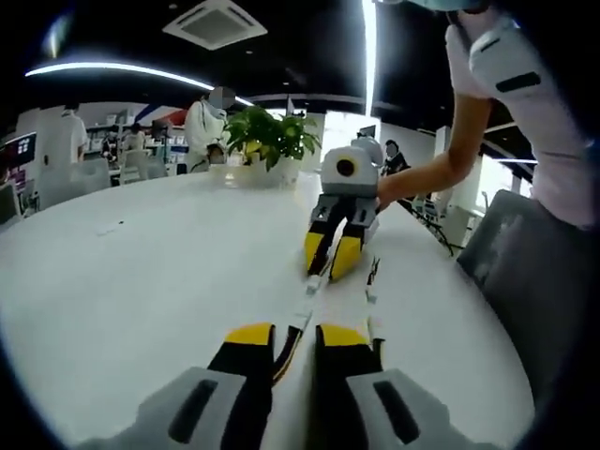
The distance from the camera to the spot at pixel (206,220) minus the distance to the spot at pixel (270,241) comes out to 0.049 m.
The spot at pixel (298,83) is at a depth of 3.538 m.
Measured from the camera, the spot at pixel (435,267) is 0.247 m away.
Relative to the camera, the spot at pixel (365,251) sits at a depth of 0.282 m.
The z-distance from the camera to the spot at pixel (265,321) is 0.136 m.
The depth of the spot at pixel (206,102) is 1.191 m.
Taking depth into account, the spot at pixel (270,241) and the spot at pixel (206,102) are 1.547 m apart.
The straight-line distance between the spot at pixel (435,267) and the spot at pixel (265,321) is 0.259 m.
